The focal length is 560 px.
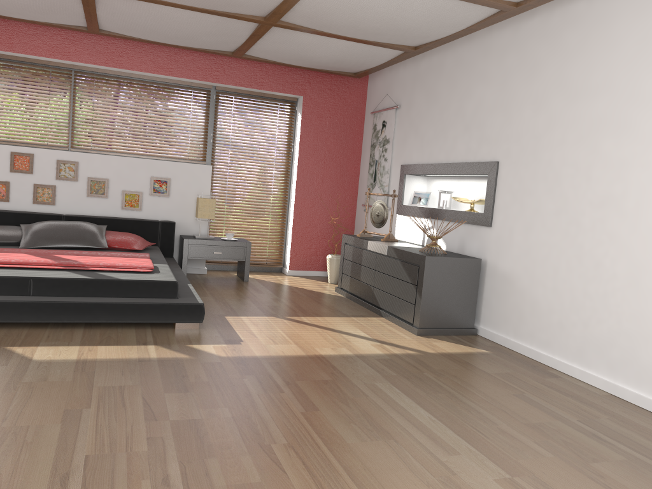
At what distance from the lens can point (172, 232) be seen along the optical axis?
5.94 metres

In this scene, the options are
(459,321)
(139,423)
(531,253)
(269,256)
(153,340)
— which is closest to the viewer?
(139,423)

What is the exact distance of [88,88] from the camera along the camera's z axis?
5984mm

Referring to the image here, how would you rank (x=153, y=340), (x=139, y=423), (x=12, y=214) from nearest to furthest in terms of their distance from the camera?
(x=139, y=423), (x=153, y=340), (x=12, y=214)

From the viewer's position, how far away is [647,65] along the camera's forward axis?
10.4 feet

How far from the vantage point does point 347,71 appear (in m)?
6.34

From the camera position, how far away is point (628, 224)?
3.24 m

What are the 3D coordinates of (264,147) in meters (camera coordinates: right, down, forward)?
(-0.72, -1.14, 6.65)

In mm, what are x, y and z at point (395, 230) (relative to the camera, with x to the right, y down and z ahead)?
(727, -144, 5942)

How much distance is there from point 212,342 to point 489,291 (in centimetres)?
216

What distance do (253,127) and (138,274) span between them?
3.04 m

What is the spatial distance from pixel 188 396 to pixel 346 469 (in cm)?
92

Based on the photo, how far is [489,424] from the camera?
2.65m

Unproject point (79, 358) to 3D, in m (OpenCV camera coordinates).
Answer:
(-1.34, 0.62, 3.07)

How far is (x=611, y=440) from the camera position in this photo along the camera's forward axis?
258 cm

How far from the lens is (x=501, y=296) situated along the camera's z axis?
168 inches

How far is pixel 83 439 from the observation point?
215 centimetres

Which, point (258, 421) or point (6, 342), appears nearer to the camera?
point (258, 421)

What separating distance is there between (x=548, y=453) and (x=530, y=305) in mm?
1718

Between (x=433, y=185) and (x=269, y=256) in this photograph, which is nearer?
(x=433, y=185)

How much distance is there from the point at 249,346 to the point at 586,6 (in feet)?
10.1

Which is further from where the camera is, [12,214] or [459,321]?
[12,214]

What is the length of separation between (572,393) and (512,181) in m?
1.65
